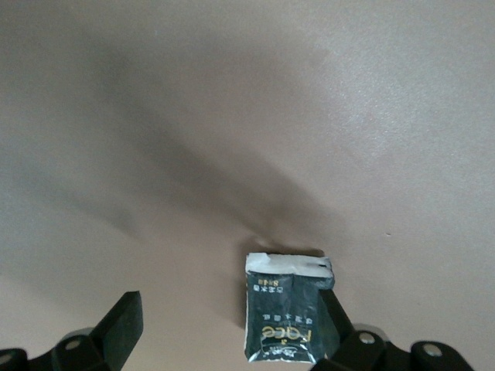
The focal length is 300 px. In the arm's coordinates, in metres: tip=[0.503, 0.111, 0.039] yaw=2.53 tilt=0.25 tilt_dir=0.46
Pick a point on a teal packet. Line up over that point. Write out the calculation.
Teal packet: pixel (288, 325)
Spot straight below the gripper: (240, 254)
Gap right in the picture ≈ 0.033 m
Gap up in the picture ≈ -0.032 m
Picture right, in the arm's axes = (cos(yaw), sin(yaw)) = (cos(2.53), sin(2.53)) = (-0.819, 0.574)
Picture up, in the arm's axes = (-sin(yaw), cos(yaw)) = (-0.574, -0.819)
Move = gap right × picture right + gap up × picture up = 0.033 × (-0.819, 0.574) + (-0.032) × (-0.574, -0.819) = (-0.009, 0.045) m
New position = tip + move = (0.503, 0.111) + (-0.009, 0.045) = (0.494, 0.156) m
Distance to move = √((-0.009)² + 0.045²) = 0.046 m
Lined up to begin with (within 0.02 m)? 0.046 ≥ 0.02, so no
